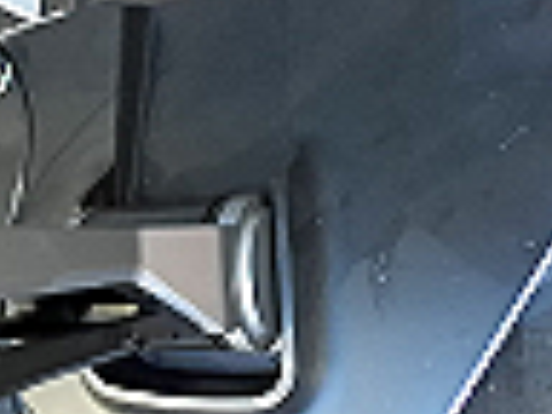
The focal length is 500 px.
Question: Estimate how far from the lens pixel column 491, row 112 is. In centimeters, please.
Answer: About 39.2 cm from the camera.

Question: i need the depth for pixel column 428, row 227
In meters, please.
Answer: Close to 0.395 m.

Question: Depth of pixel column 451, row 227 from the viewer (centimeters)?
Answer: Its depth is about 38.9 cm.

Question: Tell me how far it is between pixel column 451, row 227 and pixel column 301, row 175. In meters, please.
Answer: Just about 0.132 m.

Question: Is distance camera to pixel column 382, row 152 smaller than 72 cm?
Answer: Yes

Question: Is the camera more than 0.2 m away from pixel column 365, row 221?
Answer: Yes

